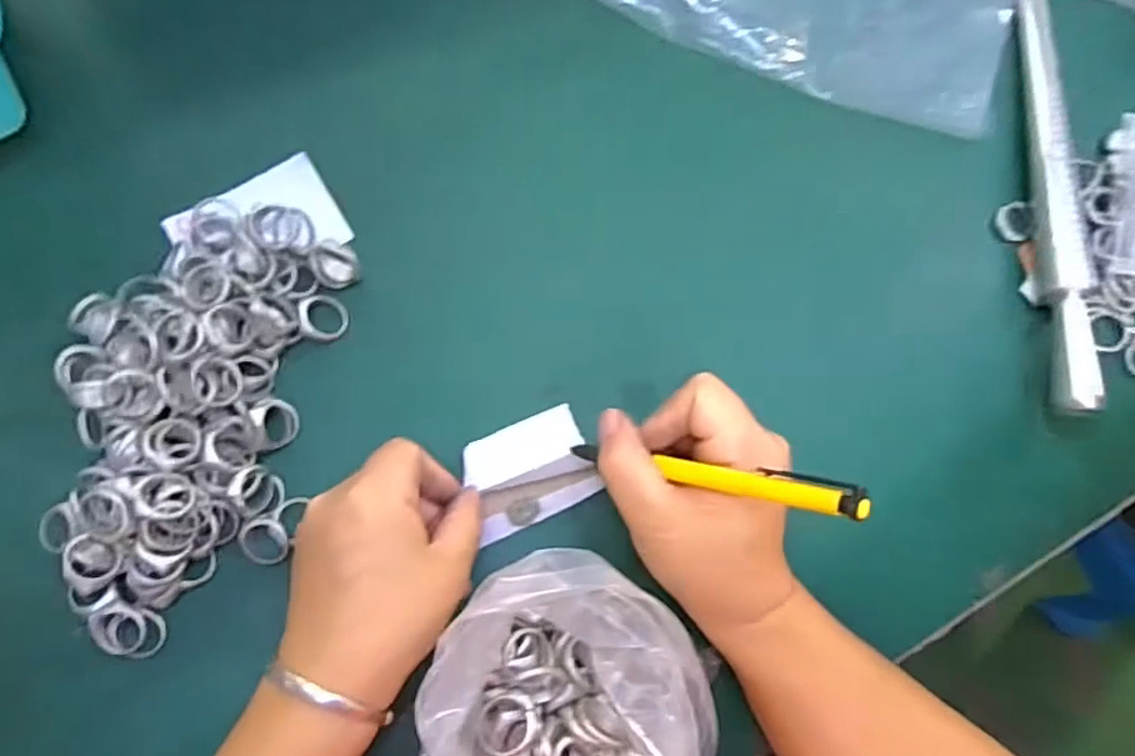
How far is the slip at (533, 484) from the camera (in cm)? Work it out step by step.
Endpoints: (464, 485), (581, 433)
Physical span ≈ 6.2 cm
Span in the image = √((581 − 464)² + (485 − 433)²) = 128 px
Focal length ≈ 710 px
Depth = focal length × physical span ÷ span in the image = 710 × 6.2 ÷ 128 = 34.4 cm
